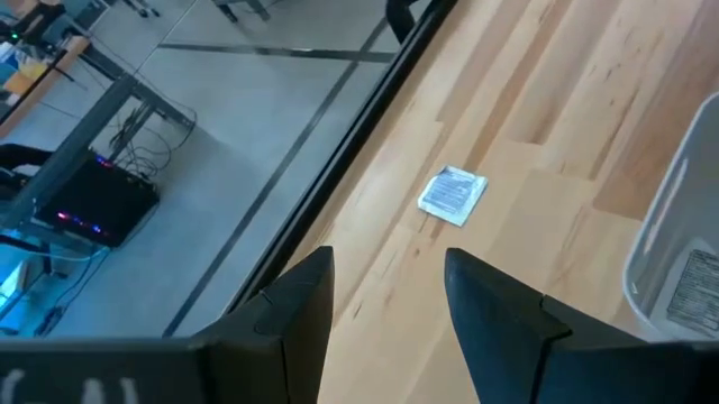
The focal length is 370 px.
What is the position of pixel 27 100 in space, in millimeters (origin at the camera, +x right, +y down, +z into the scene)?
(-2175, -687, 2345)

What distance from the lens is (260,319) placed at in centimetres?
6.3

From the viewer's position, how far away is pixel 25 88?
2.464 metres

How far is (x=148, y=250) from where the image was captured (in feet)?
7.522

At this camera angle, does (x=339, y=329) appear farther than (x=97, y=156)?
No

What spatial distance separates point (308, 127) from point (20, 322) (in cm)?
254.3

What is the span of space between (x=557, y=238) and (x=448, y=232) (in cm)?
8.3

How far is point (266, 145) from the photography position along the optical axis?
2232 millimetres

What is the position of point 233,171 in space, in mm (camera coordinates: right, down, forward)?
(-804, -217, 2270)

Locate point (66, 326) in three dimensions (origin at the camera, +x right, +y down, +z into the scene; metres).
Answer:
(-1.917, 0.782, 2.339)

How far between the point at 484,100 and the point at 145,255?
96.85 inches

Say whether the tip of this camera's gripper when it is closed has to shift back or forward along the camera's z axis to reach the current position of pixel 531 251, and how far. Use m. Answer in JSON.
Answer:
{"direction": "forward", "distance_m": 0.160}

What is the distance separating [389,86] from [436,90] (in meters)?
0.056

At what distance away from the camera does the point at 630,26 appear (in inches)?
12.60

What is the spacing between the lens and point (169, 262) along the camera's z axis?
211.8 centimetres

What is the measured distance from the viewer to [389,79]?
428 mm

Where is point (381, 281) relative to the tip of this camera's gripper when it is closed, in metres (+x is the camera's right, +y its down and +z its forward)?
(0.007, 0.048, 0.213)

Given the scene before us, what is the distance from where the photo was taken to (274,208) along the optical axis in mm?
1888

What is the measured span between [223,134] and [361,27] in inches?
47.41

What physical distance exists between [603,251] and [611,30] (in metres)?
0.217

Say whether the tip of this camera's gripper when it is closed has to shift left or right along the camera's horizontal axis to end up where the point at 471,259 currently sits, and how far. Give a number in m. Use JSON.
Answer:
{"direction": "right", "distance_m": 0.019}

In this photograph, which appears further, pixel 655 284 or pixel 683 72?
pixel 683 72

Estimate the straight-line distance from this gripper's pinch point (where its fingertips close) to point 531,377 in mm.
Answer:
51

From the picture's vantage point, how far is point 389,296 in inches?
12.24

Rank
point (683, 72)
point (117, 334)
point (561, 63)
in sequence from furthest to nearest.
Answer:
point (117, 334)
point (561, 63)
point (683, 72)

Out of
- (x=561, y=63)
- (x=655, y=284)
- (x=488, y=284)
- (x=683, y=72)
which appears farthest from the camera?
(x=561, y=63)

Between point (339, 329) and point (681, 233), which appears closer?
point (681, 233)
